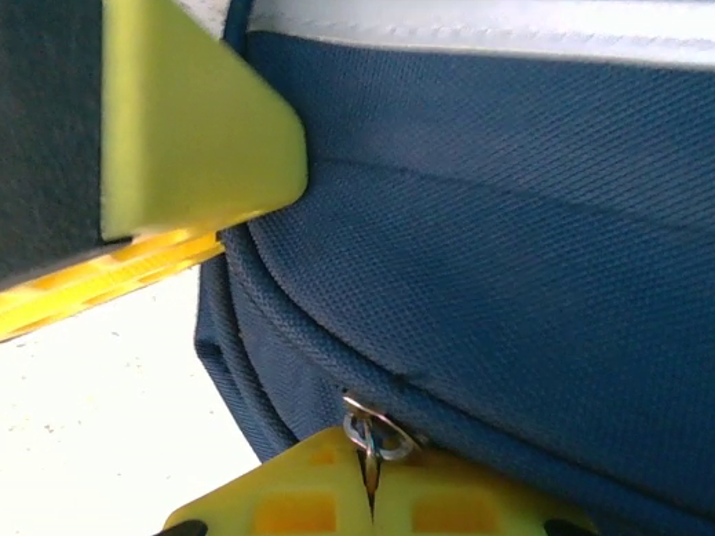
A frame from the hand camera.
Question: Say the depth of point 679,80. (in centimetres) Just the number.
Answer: 6.2

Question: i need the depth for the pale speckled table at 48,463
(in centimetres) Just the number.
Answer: 25.1

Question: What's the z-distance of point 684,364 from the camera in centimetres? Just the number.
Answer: 6.3

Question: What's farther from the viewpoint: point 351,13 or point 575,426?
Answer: point 351,13

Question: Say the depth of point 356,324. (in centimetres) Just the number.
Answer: 7.5

